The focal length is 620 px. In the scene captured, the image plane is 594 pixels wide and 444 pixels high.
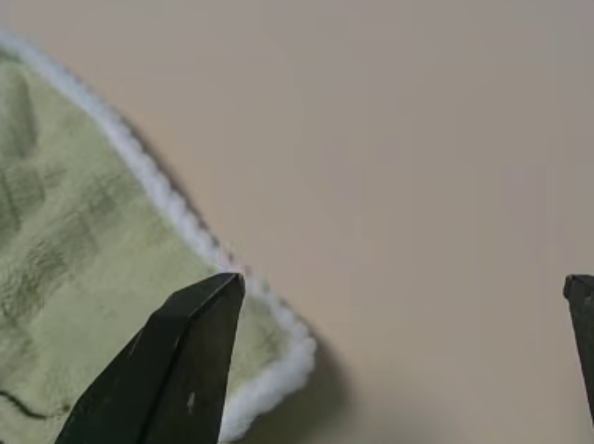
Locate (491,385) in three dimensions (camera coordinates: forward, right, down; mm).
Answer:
(166, 54, 45)

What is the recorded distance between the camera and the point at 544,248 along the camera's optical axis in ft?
0.625

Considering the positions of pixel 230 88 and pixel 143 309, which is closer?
pixel 143 309

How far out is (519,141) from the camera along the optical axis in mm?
219

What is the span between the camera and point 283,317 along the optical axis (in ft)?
0.618

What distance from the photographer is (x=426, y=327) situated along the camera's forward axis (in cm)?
18.1

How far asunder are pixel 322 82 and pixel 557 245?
0.118 meters

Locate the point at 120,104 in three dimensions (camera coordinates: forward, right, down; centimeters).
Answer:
(26.5, -7.4, -4.9)

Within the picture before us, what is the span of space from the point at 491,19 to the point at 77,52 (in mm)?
189

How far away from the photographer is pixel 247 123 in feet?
0.816

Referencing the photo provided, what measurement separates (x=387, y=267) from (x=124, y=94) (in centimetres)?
14.3

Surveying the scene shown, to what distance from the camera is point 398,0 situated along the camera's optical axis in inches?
11.23

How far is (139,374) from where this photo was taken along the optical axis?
8.7 cm

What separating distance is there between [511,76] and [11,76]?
0.214 m

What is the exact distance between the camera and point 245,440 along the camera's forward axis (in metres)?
0.171

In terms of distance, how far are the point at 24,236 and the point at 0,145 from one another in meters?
0.052

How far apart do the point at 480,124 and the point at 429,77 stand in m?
0.033

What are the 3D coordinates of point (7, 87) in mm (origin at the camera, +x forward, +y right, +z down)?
(275, -125, -58)

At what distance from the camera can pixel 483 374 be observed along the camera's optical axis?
0.169m

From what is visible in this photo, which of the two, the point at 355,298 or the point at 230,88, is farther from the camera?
the point at 230,88
